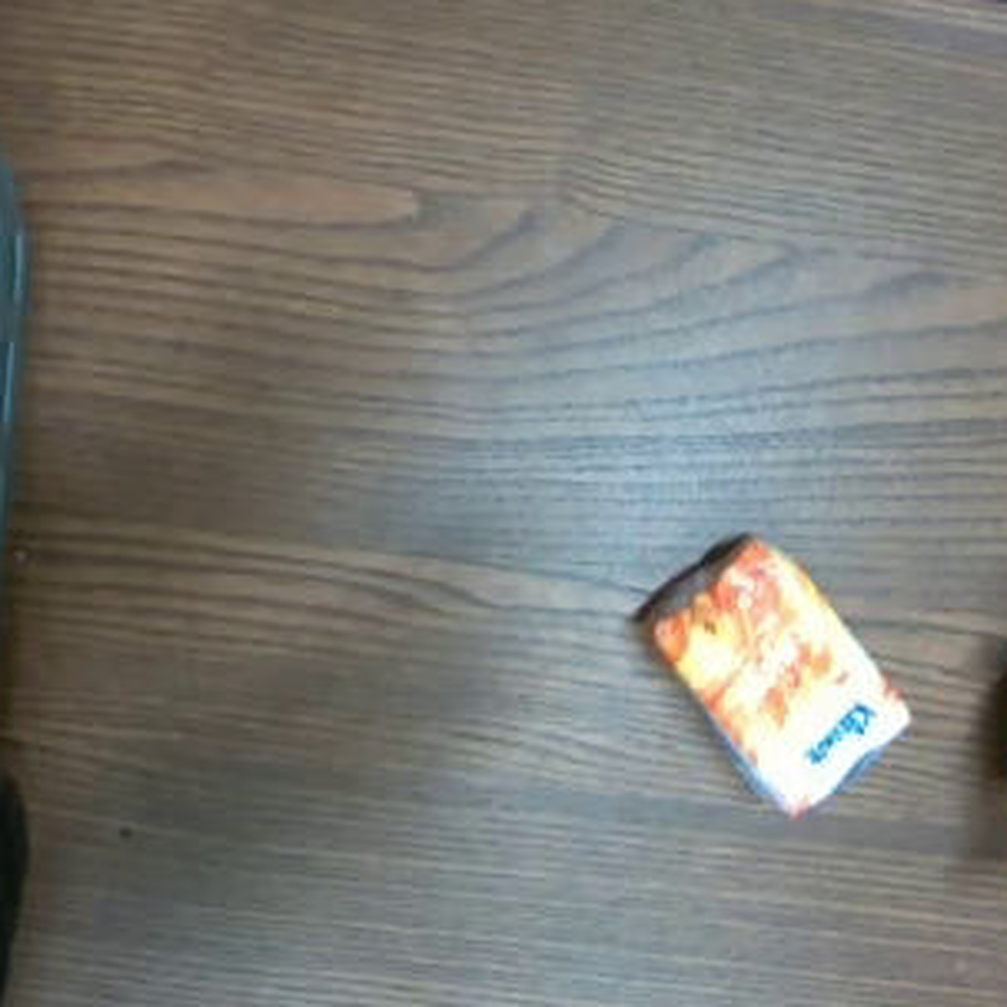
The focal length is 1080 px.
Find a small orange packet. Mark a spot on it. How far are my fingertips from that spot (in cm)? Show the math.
Where the fingertips would meet: at (510, 821), depth ≈ 9.5 cm
Small orange packet: at (779, 672), depth ≈ 33.8 cm
Ahead = object depth - fingertip depth = 33.8 - 9.5 = 24.3 cm
Right of the fingertips ≈ 8.2 cm
Down from the fingertips ≈ 4.0 cm
Total distance = √(ahead² + right² + down²) = √(24.3² + 8.2² + 4.0²) = 26.0 cm
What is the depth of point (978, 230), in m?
0.38
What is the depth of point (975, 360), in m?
0.38
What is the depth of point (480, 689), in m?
0.36
